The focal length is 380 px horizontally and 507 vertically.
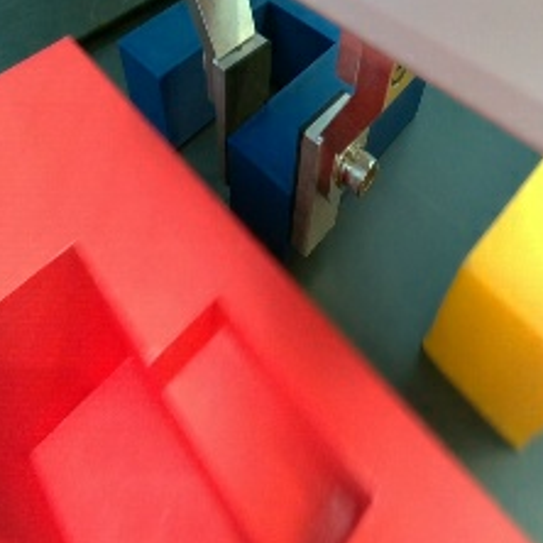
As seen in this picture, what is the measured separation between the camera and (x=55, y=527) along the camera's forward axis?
9.6cm

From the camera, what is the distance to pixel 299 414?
73mm

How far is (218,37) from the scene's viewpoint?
0.137 meters

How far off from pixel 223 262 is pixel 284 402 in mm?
26

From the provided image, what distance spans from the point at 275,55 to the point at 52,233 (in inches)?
6.52

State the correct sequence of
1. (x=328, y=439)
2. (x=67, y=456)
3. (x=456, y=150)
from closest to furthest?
(x=328, y=439) → (x=67, y=456) → (x=456, y=150)

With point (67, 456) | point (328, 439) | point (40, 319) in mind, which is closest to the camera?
point (328, 439)

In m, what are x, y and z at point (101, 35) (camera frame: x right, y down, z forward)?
(-0.102, -0.107, 0.223)

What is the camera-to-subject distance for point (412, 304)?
0.476ft

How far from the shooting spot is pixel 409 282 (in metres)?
0.149

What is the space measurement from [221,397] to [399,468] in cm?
3.6

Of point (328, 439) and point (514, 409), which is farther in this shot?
point (514, 409)

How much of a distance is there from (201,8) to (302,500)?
11.9cm

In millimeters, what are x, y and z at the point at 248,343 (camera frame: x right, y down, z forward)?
(-5, 11, 79)

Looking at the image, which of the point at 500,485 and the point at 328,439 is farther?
the point at 500,485

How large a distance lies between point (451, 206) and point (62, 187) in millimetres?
149

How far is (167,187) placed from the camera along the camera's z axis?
0.094m

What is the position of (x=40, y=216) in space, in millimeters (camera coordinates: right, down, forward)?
(-56, -10, 89)

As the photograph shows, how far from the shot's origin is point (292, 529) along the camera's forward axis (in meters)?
0.071

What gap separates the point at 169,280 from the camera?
0.269 ft

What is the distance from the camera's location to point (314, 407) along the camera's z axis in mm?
71

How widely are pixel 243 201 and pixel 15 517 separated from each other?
0.371 ft

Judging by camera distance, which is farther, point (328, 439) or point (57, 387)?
point (57, 387)
